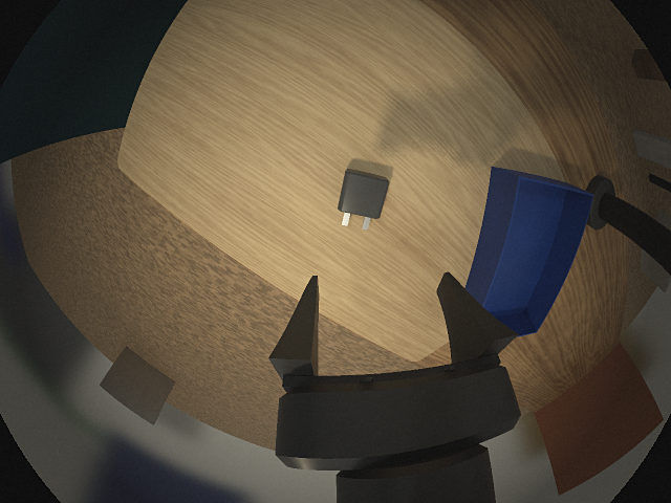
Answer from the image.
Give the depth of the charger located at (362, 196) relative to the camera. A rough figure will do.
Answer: 22 cm or so.
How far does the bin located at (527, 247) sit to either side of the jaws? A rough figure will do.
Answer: 25 cm right, roughly.
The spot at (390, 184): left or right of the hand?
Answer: My answer: right.
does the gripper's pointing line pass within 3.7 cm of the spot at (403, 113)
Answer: Nope
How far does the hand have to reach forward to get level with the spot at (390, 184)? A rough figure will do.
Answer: It's 14 cm.
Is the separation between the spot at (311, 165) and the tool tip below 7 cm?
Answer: Nope
